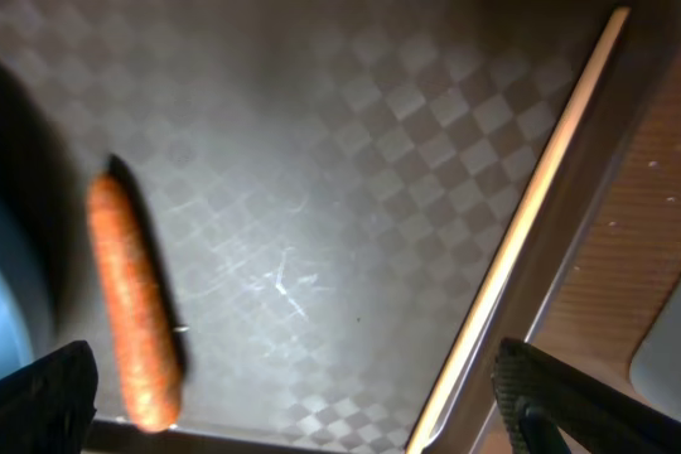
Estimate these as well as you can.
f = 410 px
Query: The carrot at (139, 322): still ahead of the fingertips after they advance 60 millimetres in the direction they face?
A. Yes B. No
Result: A
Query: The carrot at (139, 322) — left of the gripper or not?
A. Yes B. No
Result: A
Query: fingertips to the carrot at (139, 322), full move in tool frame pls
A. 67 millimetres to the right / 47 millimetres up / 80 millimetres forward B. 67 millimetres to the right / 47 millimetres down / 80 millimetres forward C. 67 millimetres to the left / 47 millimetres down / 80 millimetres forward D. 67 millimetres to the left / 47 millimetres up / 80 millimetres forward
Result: C
